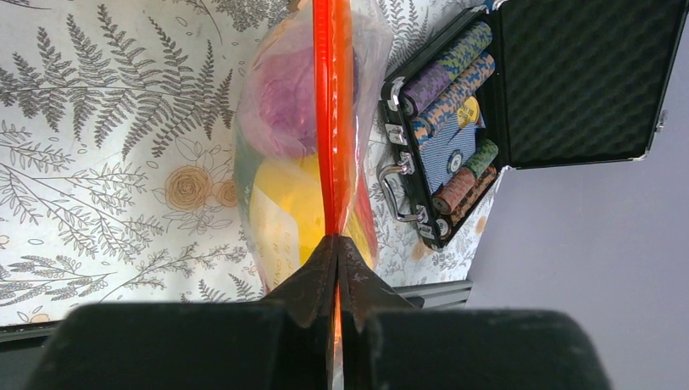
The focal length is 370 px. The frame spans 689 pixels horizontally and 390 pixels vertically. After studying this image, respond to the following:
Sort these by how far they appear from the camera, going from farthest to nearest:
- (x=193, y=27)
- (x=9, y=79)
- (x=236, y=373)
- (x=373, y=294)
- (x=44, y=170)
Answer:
(x=193, y=27) → (x=44, y=170) → (x=9, y=79) → (x=373, y=294) → (x=236, y=373)

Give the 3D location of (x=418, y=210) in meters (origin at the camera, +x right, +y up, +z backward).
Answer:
(0.104, -0.022, -0.514)

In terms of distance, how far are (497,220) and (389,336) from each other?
2.691ft

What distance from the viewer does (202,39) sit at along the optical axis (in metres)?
0.279

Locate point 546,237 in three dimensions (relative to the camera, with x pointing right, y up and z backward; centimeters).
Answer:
(40.0, -8.5, -71.9)

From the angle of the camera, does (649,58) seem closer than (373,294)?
No

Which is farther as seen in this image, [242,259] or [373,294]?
[242,259]

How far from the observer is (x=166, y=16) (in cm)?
25.8

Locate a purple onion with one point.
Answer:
(282,99)

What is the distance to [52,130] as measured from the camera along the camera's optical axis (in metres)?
0.233

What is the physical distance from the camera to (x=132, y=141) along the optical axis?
26.6cm

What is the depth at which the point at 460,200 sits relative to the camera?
1.829 ft

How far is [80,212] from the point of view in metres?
0.256

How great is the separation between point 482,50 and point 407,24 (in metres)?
0.126

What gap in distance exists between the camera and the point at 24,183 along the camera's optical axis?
230 mm

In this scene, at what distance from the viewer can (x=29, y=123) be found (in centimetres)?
22.4

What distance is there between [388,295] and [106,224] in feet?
0.870

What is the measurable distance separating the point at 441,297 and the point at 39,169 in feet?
2.145
